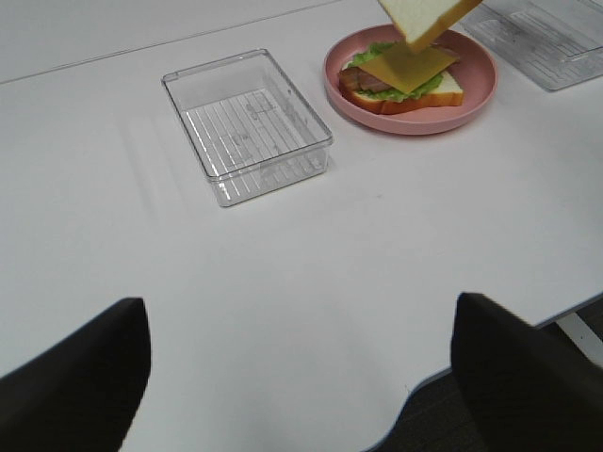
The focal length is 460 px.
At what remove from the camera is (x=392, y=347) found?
1.221 ft

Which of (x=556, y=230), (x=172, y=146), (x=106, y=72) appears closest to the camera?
(x=556, y=230)

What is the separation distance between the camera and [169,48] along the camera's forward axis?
67.4 cm

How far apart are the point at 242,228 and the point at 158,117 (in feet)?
0.69

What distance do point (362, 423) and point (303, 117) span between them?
1.040 ft

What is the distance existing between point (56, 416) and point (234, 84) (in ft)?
1.78

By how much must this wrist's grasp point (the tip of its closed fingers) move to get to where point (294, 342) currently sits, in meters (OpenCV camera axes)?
(-0.004, 0.079, 0.257)

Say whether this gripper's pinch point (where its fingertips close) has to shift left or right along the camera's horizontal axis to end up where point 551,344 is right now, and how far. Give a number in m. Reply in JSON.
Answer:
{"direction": "right", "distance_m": 0.049}

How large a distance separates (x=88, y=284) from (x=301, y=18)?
19.99 inches

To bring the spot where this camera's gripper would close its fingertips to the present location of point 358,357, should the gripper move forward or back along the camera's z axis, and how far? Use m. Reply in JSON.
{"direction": "forward", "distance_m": 0.247}

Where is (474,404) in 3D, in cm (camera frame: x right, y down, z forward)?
(4.1, 4.6, 10.9)

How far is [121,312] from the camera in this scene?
0.11 meters

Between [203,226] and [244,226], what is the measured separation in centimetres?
4.1

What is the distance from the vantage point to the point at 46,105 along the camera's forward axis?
23.35 inches

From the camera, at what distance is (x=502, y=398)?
9.7 cm

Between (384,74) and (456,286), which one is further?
(384,74)

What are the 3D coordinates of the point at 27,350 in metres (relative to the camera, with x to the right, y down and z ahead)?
(-0.220, 0.117, 0.380)

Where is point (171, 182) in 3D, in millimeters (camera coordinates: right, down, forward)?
(-137, -25, 499)

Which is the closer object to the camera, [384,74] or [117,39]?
[384,74]

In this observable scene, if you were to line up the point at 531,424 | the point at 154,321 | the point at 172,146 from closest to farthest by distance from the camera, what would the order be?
the point at 531,424 < the point at 154,321 < the point at 172,146

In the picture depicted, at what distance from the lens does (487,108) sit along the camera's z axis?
564 millimetres

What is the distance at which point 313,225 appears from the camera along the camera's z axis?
1.495 ft

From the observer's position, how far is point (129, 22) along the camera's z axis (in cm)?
72.5

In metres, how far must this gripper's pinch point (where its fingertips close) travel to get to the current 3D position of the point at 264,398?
0.26

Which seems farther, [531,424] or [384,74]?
[384,74]

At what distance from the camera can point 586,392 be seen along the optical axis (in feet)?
0.24

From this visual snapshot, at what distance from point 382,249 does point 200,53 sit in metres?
0.41
